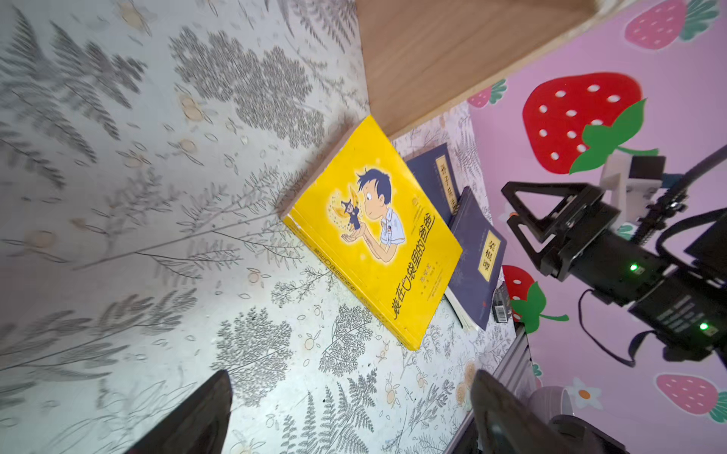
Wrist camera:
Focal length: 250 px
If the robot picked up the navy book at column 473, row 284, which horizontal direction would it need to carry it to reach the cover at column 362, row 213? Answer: left
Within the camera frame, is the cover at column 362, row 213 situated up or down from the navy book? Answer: up
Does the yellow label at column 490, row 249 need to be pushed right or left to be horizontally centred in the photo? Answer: left
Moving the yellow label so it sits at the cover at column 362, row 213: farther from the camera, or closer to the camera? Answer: closer
